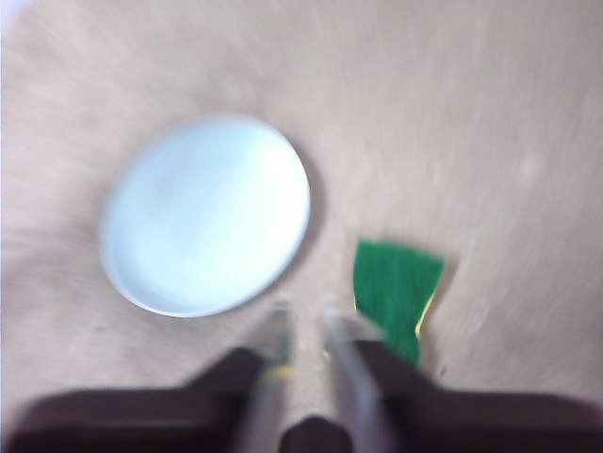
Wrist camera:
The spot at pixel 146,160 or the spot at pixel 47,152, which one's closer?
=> The spot at pixel 146,160.
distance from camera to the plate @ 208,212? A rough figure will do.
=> About 0.41 metres.
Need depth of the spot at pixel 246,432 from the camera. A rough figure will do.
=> About 0.07 metres.
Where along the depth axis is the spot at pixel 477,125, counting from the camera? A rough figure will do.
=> About 0.40 metres.
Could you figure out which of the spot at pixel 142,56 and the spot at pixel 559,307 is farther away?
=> The spot at pixel 142,56.
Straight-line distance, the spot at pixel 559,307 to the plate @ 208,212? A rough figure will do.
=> About 0.31 metres.
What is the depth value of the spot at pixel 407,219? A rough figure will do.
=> About 0.37 metres.
